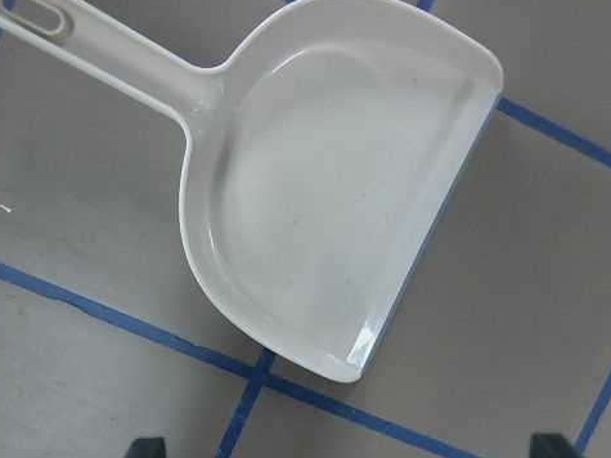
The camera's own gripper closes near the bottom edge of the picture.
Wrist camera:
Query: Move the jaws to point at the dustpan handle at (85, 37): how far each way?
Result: left 12.6 centimetres, up 13.5 centimetres
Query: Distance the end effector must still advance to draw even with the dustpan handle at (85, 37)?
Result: ~17.5 centimetres
